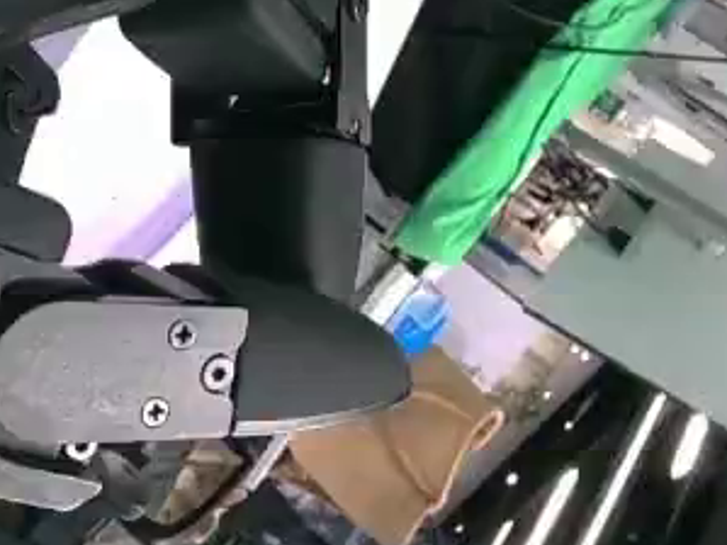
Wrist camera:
(1) is the camera less than 1000 cm away from point (504, 538)
Solution: yes
(2) need distance point (689, 305) to point (592, 332)
(Unit: centimetres)
Solution: around 16 cm
(3) does point (660, 485) sit closer to the lens than point (689, 305) does
Solution: no
(4) What distance separates point (689, 122) from point (660, 485) (centimetres)?
Solution: around 204 cm
(5) Measure the straight-line distance from point (436, 256) to point (504, 538). (Unit: centimetres)
Solution: around 523 cm
